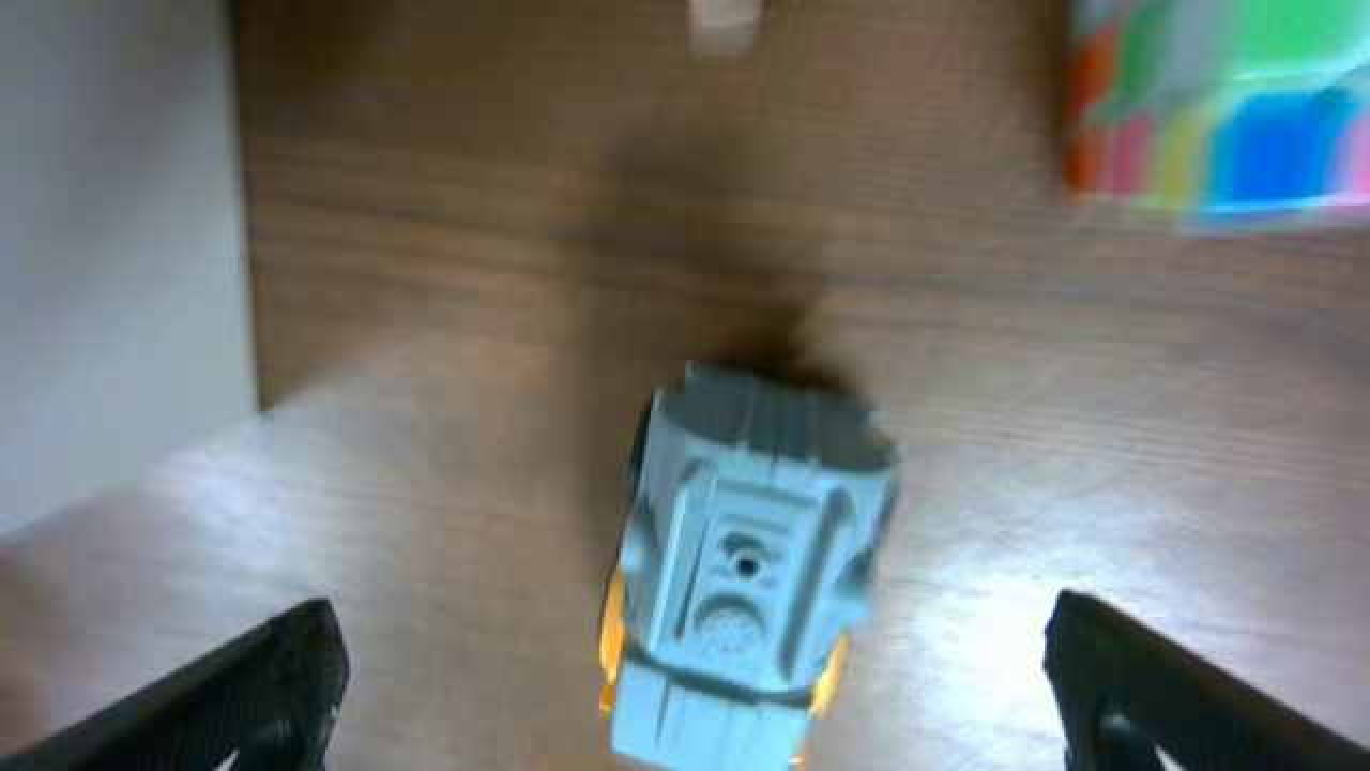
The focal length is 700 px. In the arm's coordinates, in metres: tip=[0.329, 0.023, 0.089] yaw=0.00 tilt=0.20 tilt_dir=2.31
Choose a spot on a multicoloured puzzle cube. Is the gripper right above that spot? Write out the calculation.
Multicoloured puzzle cube: at (1210, 108)
Going straight down, the gripper lands at: (705, 520)
Error right in the image ≈ 0.078 m
Error up in the image ≈ 0.072 m
Image right, in the arm's axes = (cos(yaw), sin(yaw)) = (cos(0.00), sin(0.00)) = (1.000, 0.000)
Image up, in the arm's axes = (-sin(yaw), cos(yaw)) = (0.000, 1.000)
Move = error right × image right + error up × image up = 0.078 × (1.000, 0.000) + 0.072 × (0.000, 1.000) = (0.078, 0.072) m
New position = tip + move = (0.329, 0.023) + (0.078, 0.072) = (0.407, 0.095) m
Distance to move = √(0.078² + 0.072²) = 0.106 m
Lined up (within 0.02 m)? 0.106 ≥ 0.02, so no
